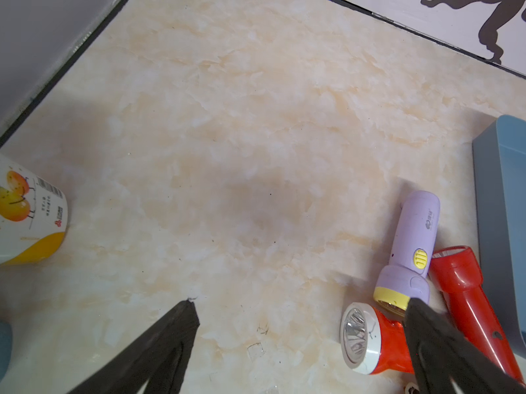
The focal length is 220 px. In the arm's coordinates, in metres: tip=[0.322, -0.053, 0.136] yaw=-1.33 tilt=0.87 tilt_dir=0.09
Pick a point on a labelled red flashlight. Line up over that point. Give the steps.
Labelled red flashlight: at (385, 343)
Where the gripper would land: (273, 299)
Gap right in the image ≈ 0.084 m
Gap up in the image ≈ -0.028 m
Image right, in the arm's axes = (cos(yaw), sin(yaw)) = (cos(-1.33), sin(-1.33)) = (0.238, -0.971)
Image up, in the arm's axes = (-sin(yaw), cos(yaw)) = (0.971, 0.238)
Move = gap right × image right + gap up × image up = 0.084 × (0.238, -0.971) + (-0.028) × (0.971, 0.238) = (-0.007, -0.088) m
New position = tip + move = (0.322, -0.053) + (-0.007, -0.088) = (0.315, -0.141) m
Length of the move = √((-0.007)² + (-0.088)²) = 0.088 m
Lined up to begin with (within 0.02 m)? 0.088 ≥ 0.02, so no
